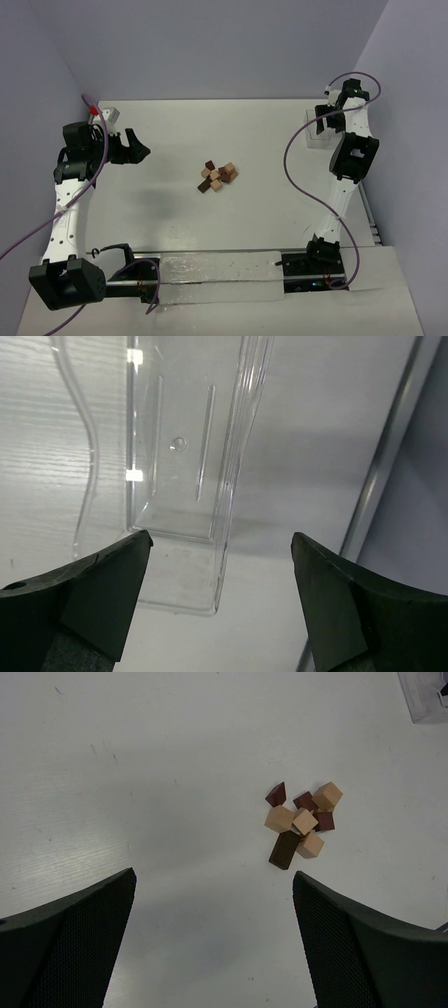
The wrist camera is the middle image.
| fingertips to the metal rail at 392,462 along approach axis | 56 mm |
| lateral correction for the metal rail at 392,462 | right |
